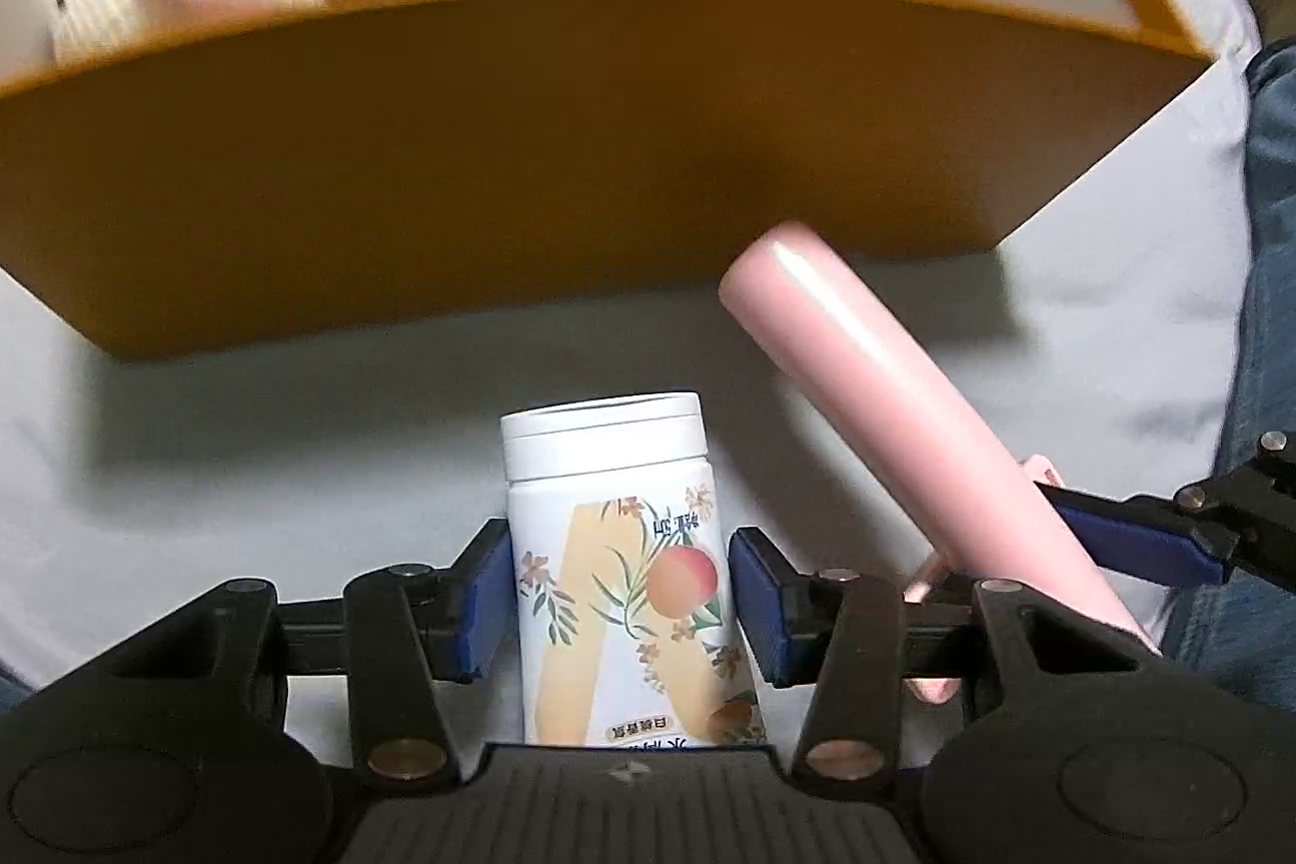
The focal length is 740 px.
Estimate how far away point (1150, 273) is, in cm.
24.5
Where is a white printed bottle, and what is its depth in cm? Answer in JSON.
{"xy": [632, 655], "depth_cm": 12.3}
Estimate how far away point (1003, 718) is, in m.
0.058
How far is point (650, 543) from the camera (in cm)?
12.9
